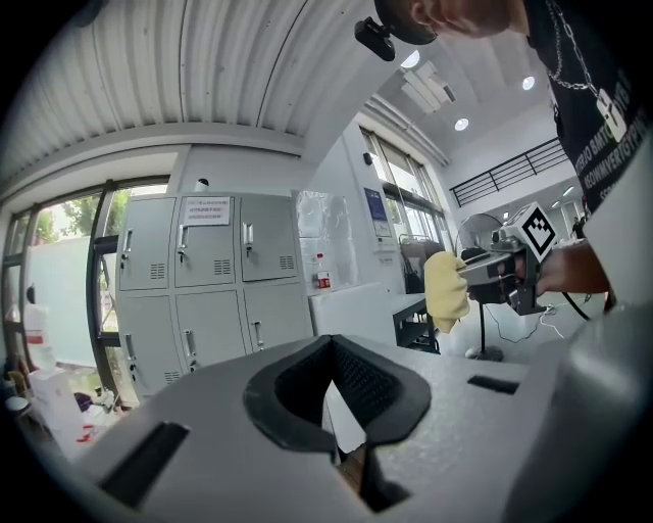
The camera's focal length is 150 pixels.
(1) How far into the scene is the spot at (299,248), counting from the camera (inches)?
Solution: That's 31.3 in.
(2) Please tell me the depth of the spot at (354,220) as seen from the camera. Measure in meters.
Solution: Approximately 1.666 m.
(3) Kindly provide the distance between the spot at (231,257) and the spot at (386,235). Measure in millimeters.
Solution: Just about 1736 mm.
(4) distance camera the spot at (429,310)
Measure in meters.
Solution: Estimated at 0.206 m.
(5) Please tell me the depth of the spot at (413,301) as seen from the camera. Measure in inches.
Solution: Roughly 50.6 in.
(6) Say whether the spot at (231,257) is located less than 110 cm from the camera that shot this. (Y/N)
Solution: Y
